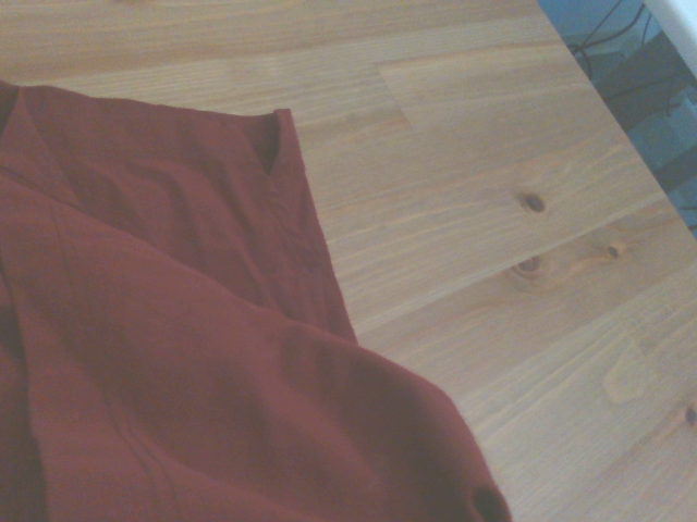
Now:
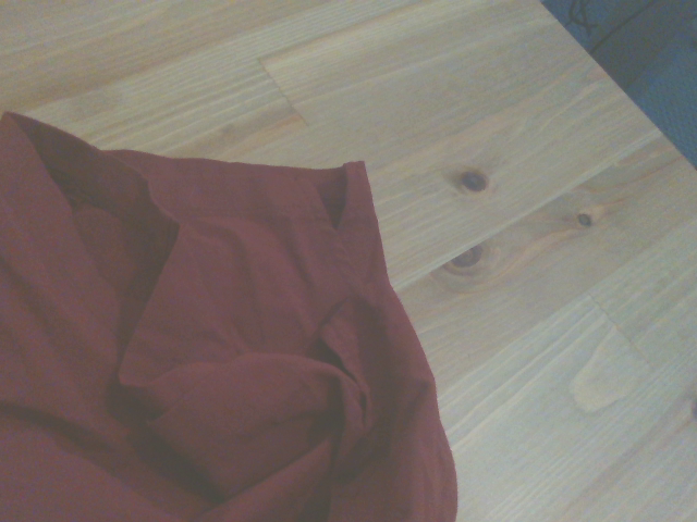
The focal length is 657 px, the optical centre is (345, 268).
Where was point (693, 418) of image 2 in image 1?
[686, 420]
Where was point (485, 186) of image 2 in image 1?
[543, 209]
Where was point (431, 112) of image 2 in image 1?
[503, 139]
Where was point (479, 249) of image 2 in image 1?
[538, 259]
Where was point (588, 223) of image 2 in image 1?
[615, 255]
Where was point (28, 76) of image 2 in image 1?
[193, 33]
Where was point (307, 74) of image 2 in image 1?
[411, 85]
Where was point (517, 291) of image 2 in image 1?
[565, 299]
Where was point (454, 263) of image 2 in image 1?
[520, 267]
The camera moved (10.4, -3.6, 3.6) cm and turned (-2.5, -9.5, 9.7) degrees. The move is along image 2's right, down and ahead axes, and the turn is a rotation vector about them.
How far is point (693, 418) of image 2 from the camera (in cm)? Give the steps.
Match in image 1: (686, 420)
Lens distortion: small
Without the rotation = (686, 420) rotated by (2.5, 9.5, -9.7) degrees = (857, 330)
Disparity in x = 857 − 693 = 164 px
Pixels from centre = 857 − 345 = 512 px
Depth = (focal length × move right − pixels from centre × move ahead) / disparity = (657 × 10.4 − 512 × 3.6) / 164 = (6832.8 − 1843.2) / 164 = 4989.6 / 164 = 30.4 cm
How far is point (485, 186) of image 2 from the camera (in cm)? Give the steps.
Match in image 1: (543, 209)
Lens distortion: small
Without the rotation = (543, 209) rotated by (2.5, 9.5, -9.7) degrees = (654, 131)
Disparity in x = 654 − 485 = 169 px
Pixels from centre = 654 − 345 = 309 px
Depth = (focal length × move right − pixels from centre × move ahead) / disparity = (657 × 10.4 − 309 × 3.6) / 169 = (6832.8 − 1112.4) / 169 = 5720.4 / 169 = 33.8 cm
